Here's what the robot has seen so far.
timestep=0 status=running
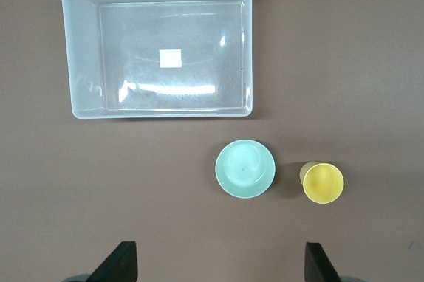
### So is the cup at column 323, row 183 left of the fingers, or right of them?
right

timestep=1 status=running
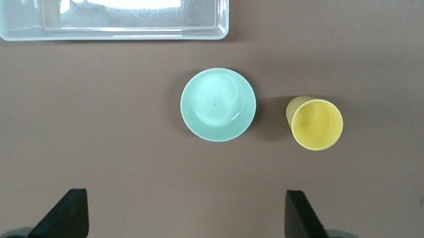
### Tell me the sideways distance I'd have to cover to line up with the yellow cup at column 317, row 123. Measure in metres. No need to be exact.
right by 0.19 m

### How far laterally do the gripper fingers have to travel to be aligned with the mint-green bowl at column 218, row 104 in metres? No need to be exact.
right by 0.03 m

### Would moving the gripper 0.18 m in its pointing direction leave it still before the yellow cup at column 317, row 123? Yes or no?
yes

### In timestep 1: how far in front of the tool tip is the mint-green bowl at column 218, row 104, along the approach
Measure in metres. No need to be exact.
0.41 m

